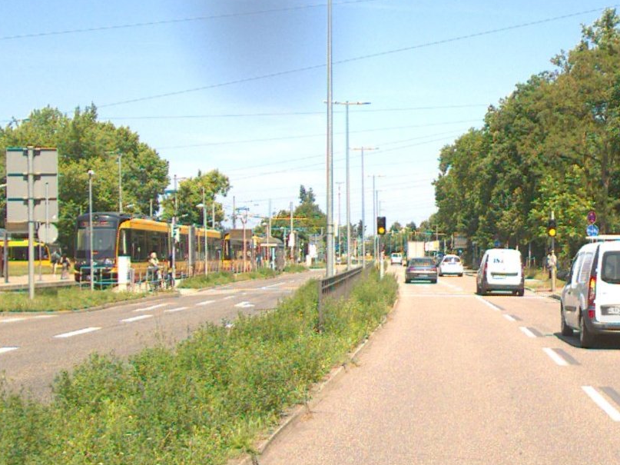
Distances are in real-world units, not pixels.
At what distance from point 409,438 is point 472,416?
1533 mm

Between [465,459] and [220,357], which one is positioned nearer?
[465,459]

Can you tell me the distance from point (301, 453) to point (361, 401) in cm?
334

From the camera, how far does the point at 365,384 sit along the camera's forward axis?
48.2ft

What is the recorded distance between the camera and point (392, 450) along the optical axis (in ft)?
31.9

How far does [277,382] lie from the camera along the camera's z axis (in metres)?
10.9

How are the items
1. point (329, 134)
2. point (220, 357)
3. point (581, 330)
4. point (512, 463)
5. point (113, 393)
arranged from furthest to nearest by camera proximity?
point (329, 134)
point (581, 330)
point (220, 357)
point (113, 393)
point (512, 463)

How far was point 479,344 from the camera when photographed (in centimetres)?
2116

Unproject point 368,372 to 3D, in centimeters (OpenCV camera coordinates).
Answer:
(76, 172, 1610)

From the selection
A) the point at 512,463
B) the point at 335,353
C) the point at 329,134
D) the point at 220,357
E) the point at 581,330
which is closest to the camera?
the point at 512,463

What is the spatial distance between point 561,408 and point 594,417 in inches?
27.3

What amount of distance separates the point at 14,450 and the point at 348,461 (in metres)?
2.85

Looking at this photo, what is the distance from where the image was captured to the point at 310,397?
1211 cm

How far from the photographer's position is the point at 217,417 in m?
9.81

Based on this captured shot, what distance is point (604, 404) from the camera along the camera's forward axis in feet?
41.4

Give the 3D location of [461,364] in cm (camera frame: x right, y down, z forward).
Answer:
(211, 177, 1724)

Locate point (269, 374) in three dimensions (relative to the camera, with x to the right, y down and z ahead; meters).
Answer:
(-0.35, 1.18, 10.96)

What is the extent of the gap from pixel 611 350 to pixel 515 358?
2.33m

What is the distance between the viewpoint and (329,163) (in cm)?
3162

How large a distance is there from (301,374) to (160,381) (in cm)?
388

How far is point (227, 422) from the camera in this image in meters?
9.68

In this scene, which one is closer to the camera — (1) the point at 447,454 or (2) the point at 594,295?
(1) the point at 447,454

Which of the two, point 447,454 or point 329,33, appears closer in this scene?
point 447,454
